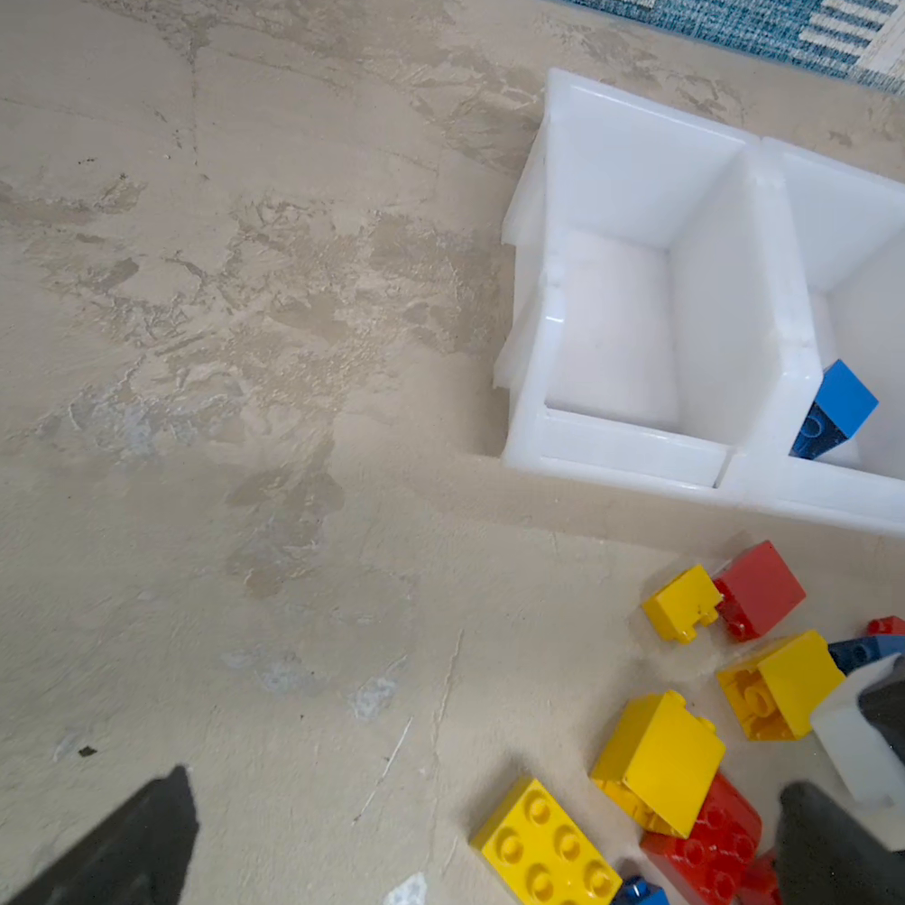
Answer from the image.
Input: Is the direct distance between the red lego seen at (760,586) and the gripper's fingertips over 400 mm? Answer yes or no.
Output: no
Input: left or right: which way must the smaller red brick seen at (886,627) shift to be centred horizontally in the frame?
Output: left
